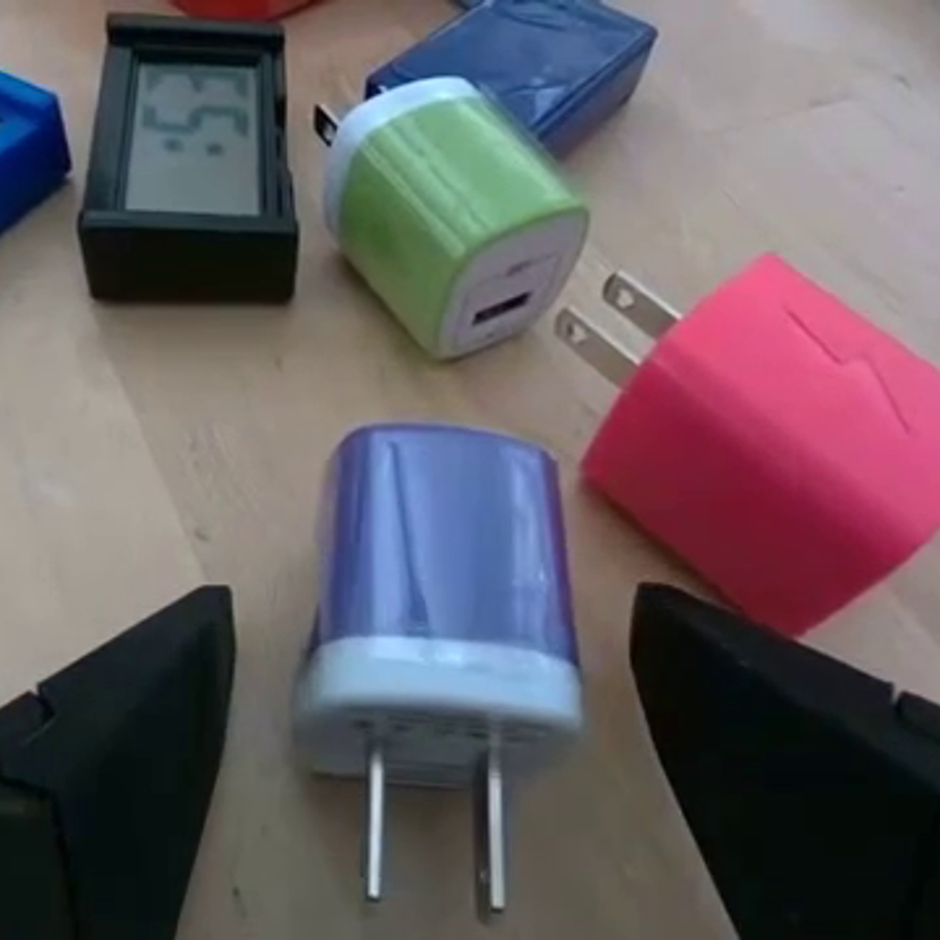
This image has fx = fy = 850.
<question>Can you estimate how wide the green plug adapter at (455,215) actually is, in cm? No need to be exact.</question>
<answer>5 centimetres</answer>
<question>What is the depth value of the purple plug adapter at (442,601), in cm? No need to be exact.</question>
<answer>9 centimetres</answer>
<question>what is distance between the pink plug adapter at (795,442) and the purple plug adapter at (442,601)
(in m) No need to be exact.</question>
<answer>0.05 metres</answer>
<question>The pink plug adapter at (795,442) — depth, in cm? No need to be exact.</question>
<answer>10 centimetres</answer>
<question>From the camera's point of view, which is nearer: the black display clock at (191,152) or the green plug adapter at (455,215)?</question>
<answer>the green plug adapter</answer>
